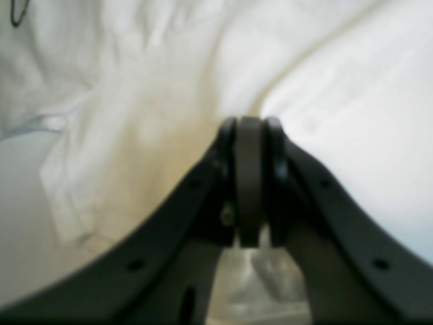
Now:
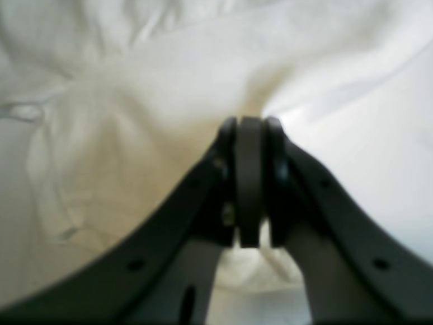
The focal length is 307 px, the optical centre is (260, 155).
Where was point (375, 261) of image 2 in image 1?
on the gripper
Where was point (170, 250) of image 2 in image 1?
on the gripper
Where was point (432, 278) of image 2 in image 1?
on the gripper
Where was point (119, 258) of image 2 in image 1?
on the gripper
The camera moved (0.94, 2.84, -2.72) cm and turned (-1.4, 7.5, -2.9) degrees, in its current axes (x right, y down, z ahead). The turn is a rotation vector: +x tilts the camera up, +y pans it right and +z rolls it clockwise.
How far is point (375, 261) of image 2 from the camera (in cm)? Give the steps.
Match in image 1: it moves with the camera, so can't triangulate
Estimated depth ≈ 6.0 cm
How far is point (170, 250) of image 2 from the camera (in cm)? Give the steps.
Match in image 1: it moves with the camera, so can't triangulate
Estimated depth ≈ 6.3 cm
